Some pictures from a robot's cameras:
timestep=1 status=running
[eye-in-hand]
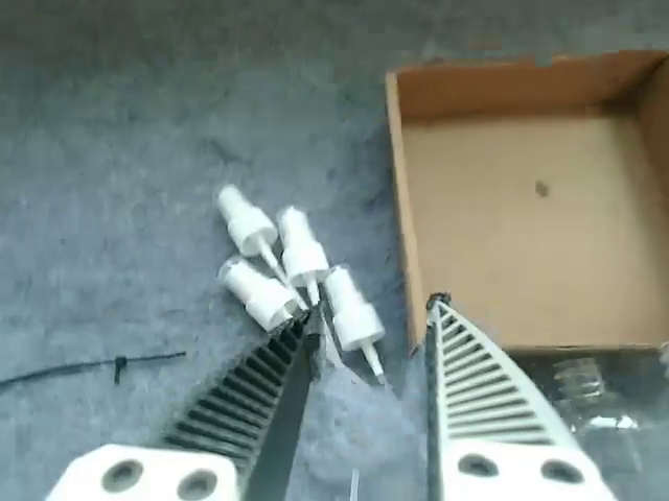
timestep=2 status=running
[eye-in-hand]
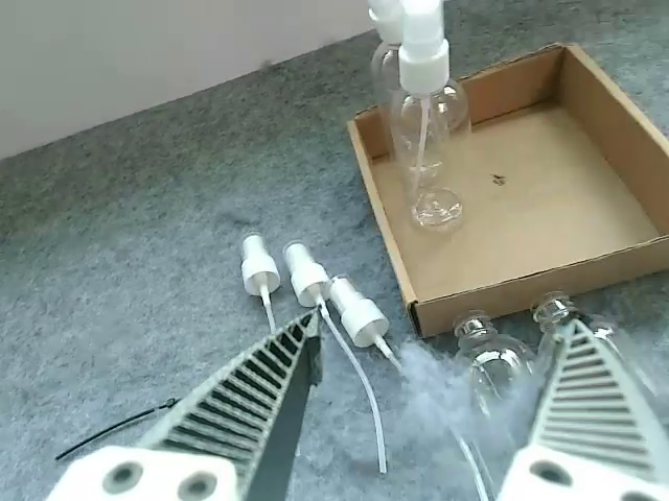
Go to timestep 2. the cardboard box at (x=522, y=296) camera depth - 0.24 m
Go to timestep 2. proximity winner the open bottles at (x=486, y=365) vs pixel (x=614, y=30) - the open bottles at (x=486, y=365)
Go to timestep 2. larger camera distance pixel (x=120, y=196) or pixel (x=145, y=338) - pixel (x=120, y=196)
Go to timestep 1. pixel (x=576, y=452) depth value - 0.07 m
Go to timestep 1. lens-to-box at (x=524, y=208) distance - 0.26 m
